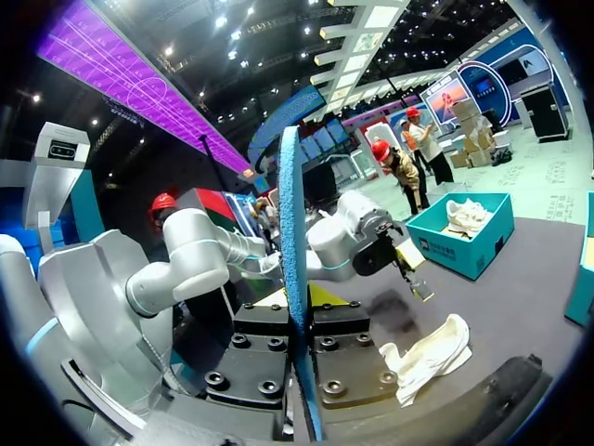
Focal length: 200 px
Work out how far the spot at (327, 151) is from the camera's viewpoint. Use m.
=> 7.71 meters
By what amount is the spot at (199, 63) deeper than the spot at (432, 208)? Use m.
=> 2.98 meters
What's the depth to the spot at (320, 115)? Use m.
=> 7.61 meters
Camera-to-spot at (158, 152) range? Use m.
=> 5.80 meters
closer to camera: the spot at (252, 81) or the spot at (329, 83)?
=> the spot at (252, 81)
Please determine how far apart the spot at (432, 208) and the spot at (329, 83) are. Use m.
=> 7.99 meters
